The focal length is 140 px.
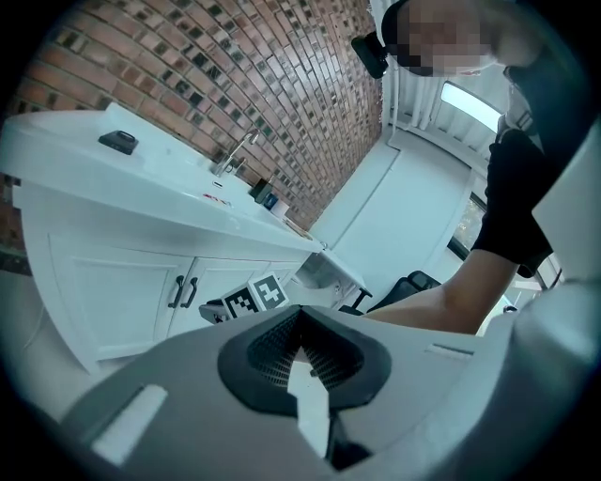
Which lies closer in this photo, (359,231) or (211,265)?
(211,265)

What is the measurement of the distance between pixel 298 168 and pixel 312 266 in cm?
108.8

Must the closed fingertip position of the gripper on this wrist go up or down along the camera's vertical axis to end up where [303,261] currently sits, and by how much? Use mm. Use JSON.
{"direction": "down", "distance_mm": 83}

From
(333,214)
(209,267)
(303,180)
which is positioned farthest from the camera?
(333,214)

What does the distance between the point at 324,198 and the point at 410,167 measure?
46.54 inches

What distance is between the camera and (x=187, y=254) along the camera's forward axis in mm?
248

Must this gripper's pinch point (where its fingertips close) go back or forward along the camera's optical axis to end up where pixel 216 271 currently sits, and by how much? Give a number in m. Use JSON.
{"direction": "forward", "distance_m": 0.235}

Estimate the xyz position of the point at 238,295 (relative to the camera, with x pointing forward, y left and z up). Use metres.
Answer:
(0.198, 0.095, -0.087)

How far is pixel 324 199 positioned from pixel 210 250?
1.454m

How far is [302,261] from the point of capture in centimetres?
81.4

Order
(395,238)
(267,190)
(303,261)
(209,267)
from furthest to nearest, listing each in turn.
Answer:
(395,238) > (303,261) > (267,190) > (209,267)

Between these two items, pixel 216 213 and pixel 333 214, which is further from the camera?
pixel 333 214

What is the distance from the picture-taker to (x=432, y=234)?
3.987 ft

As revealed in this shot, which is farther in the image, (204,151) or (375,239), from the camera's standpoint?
(375,239)

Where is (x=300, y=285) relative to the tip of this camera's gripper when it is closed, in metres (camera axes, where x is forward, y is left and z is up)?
(1.005, 0.012, -0.326)

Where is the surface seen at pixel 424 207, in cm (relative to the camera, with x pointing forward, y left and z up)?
(128.2, -138.6, 35.1)

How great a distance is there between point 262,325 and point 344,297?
46.25 inches

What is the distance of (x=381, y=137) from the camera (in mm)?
1583

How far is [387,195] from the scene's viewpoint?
1.471m

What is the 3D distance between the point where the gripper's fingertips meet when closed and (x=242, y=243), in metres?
0.294

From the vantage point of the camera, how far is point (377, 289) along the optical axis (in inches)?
53.88

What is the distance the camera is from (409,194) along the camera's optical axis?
1.368 m

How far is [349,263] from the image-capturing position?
1524 millimetres

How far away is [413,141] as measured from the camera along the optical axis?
1.399 metres

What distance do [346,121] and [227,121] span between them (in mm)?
978

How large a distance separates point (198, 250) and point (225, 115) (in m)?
0.573

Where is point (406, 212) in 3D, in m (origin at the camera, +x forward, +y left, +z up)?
(1.363, -1.166, 0.285)
